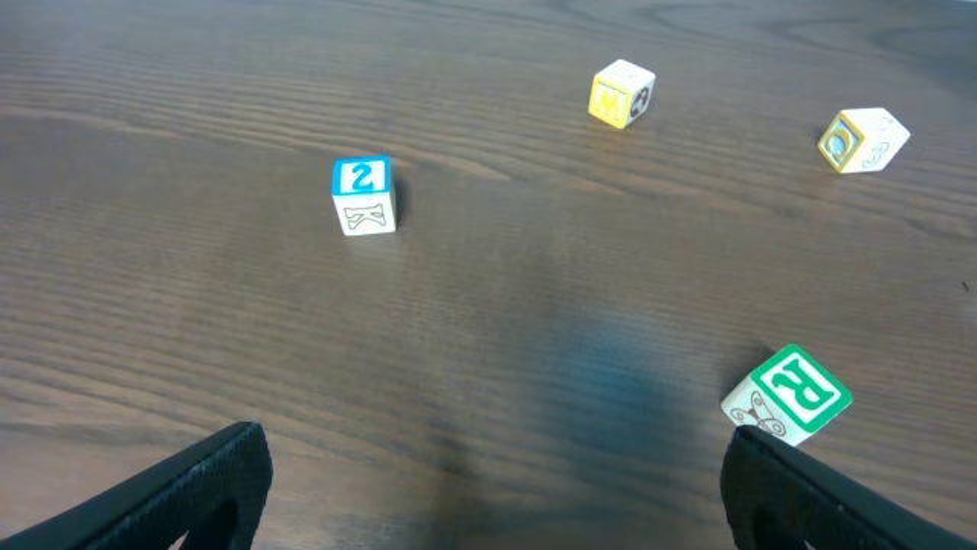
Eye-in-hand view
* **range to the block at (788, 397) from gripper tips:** 15.0 cm.
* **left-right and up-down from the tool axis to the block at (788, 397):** 11.5 cm to the right / 5.4 cm down.
